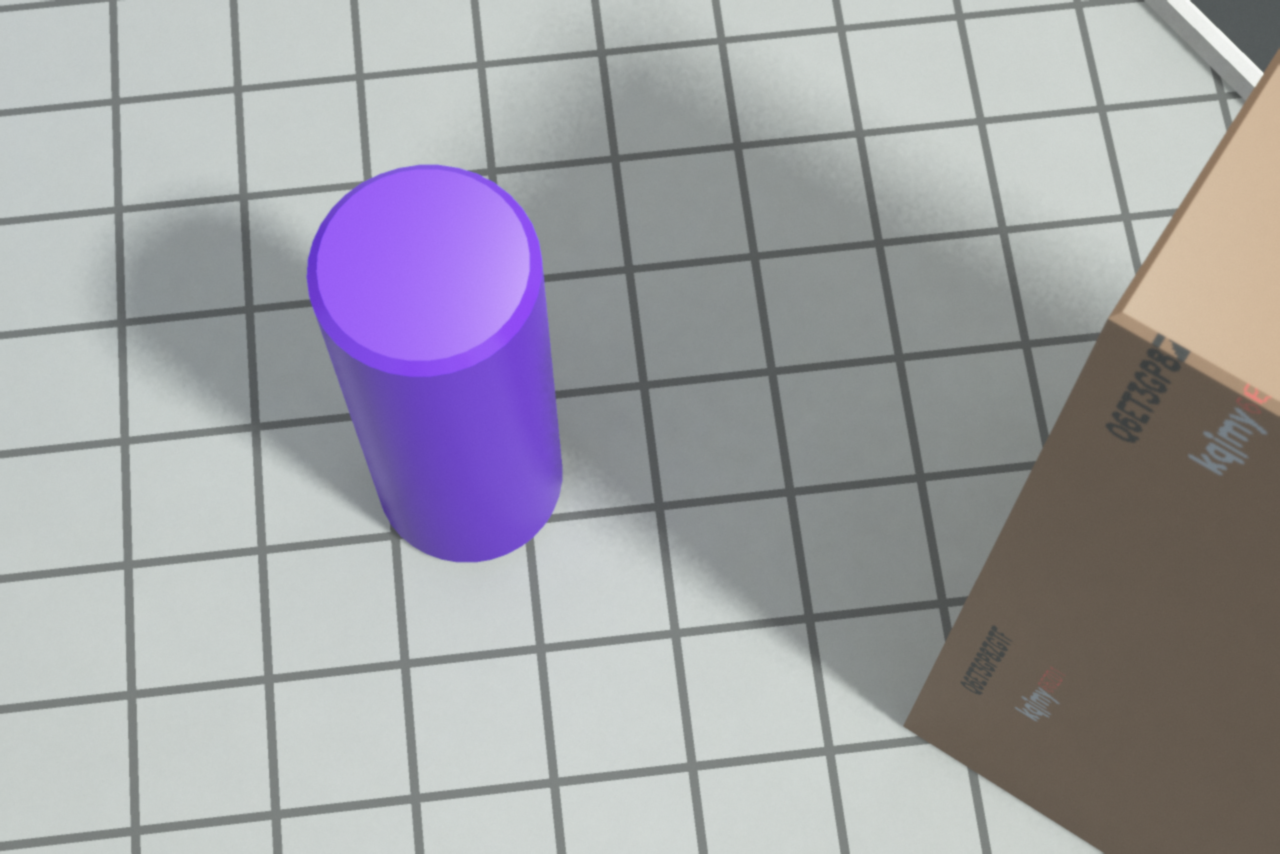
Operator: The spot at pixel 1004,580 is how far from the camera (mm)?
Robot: 242 mm
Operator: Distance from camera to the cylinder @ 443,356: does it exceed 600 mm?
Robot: No
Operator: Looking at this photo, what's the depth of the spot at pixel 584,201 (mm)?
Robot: 350 mm
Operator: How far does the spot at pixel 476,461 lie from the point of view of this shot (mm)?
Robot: 285 mm
